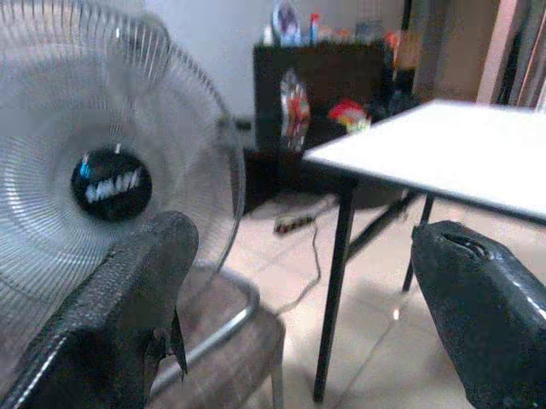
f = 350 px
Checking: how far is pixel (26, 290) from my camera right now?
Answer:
It's about 0.317 metres away.
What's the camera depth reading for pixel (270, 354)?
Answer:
It's roughly 0.577 metres from the lens.
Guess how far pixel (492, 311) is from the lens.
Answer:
It's roughly 0.067 metres from the lens.
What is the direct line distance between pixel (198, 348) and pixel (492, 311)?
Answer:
Roughly 0.487 metres.
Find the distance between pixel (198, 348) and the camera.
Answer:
Estimated at 0.491 metres.
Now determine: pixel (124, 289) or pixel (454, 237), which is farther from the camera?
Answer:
Pixel (454, 237) lies farther out.
